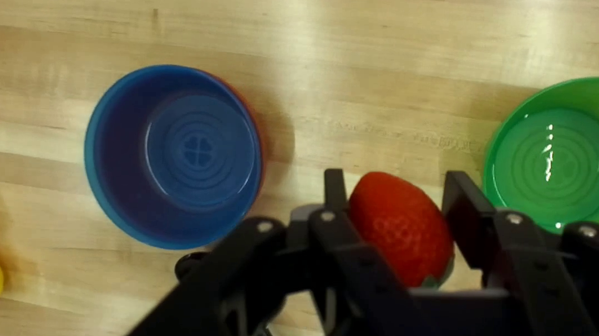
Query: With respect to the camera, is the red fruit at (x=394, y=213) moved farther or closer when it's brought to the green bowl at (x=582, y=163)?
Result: farther
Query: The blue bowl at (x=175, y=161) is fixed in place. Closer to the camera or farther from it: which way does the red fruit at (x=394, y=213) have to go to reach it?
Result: farther
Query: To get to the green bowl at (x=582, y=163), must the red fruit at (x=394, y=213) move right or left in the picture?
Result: right
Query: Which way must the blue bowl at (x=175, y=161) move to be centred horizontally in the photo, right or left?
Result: right
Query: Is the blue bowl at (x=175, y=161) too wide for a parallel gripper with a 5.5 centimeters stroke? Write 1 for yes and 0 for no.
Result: 1
